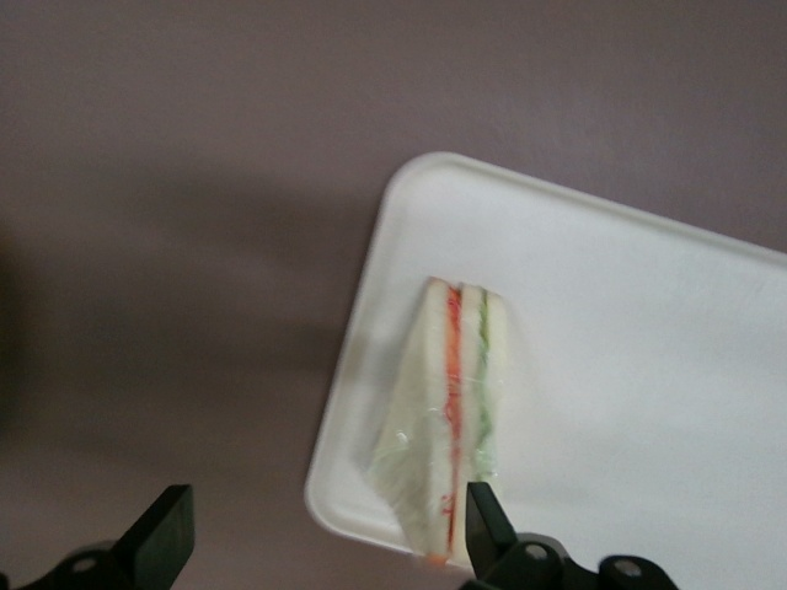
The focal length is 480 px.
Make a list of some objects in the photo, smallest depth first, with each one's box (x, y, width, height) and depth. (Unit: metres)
1. wrapped sandwich: [369, 279, 136, 284], 0.271 m
2. white plastic tray: [306, 154, 481, 436], 0.310 m

